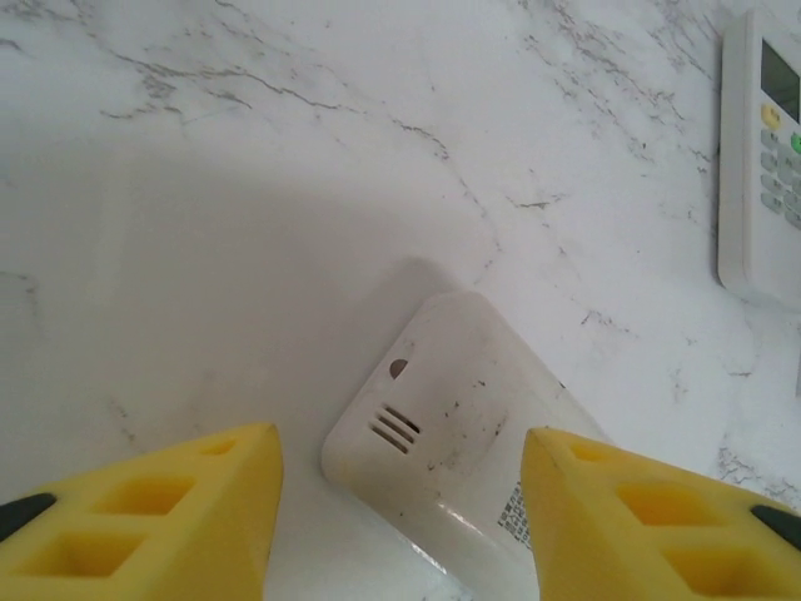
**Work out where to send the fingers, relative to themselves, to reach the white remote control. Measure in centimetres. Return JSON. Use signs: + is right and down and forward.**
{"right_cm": 14.6, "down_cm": -3.4, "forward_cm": 14.3}

